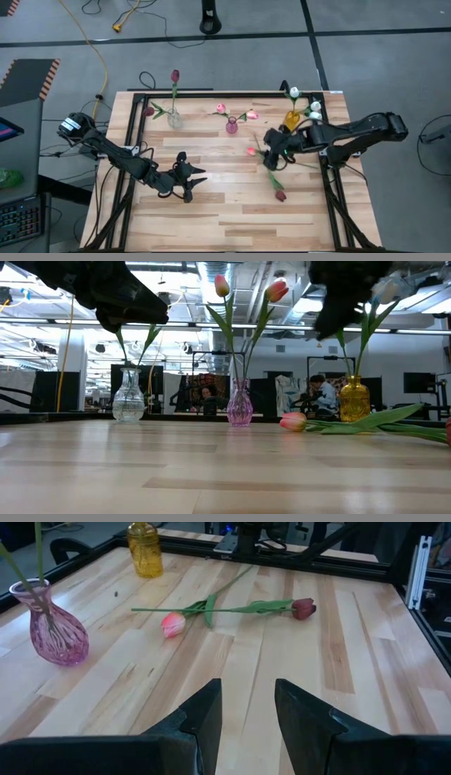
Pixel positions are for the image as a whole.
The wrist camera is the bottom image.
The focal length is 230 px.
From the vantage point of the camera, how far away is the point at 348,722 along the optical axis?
64mm

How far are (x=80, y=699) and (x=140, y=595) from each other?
24.7 centimetres

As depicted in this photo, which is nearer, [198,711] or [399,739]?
[399,739]

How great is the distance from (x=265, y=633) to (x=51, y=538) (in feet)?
12.42

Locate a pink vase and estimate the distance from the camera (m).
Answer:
(52, 627), 0.271 m

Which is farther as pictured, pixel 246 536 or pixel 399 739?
pixel 246 536

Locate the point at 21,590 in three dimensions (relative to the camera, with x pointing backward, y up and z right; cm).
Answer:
(-24.7, 6.6, -22.5)

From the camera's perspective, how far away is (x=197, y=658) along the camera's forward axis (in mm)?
336

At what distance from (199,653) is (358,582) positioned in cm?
43.2

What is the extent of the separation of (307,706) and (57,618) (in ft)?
1.02

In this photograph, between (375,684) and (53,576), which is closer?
(375,684)

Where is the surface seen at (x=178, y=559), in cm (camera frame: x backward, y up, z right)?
(-59.3, 24.0, -12.8)

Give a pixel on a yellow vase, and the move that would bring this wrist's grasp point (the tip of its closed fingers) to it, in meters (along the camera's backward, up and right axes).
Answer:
(144,550), offset (-0.367, 0.231, -0.185)

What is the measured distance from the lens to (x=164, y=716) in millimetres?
264

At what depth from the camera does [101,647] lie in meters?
0.34

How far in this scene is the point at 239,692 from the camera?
0.29 metres

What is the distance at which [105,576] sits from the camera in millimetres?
508

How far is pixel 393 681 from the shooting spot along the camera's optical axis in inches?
12.45

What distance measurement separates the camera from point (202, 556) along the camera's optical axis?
1.983 feet
